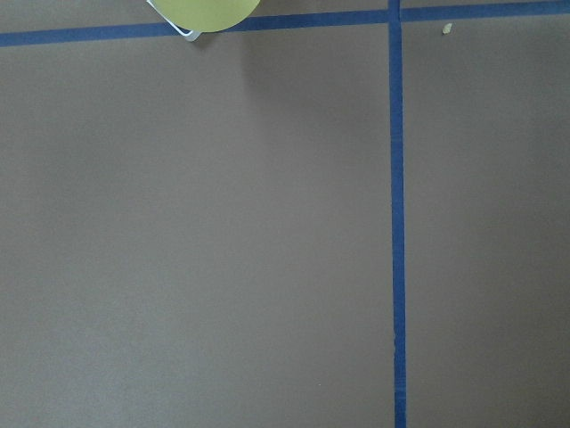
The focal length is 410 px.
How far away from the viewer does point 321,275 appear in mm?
342

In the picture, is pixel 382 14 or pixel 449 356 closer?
pixel 382 14

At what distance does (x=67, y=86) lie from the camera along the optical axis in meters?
0.328

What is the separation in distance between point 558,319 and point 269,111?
0.293 meters

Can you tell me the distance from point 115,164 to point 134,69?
0.077m

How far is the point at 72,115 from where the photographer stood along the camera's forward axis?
33.1cm

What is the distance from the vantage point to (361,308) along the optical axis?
0.344 m

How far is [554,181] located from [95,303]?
1.272ft

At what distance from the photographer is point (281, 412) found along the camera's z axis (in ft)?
1.172

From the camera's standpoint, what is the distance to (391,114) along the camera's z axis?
0.325 metres

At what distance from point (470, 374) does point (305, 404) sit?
143mm

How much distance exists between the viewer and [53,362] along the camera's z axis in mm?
357

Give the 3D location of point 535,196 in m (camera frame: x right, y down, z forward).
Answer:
(0.200, -0.016, 0.330)

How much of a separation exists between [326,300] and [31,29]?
0.319 m

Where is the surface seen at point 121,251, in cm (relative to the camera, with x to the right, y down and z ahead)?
(-13.6, 2.9, 34.4)

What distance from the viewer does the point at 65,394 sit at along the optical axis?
0.360 metres

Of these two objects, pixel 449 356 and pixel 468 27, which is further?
pixel 449 356

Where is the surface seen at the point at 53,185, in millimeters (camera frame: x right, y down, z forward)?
(-189, -26, 338)

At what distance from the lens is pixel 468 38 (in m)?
0.316

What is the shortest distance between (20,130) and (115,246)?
120 millimetres

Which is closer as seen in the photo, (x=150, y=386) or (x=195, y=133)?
(x=195, y=133)
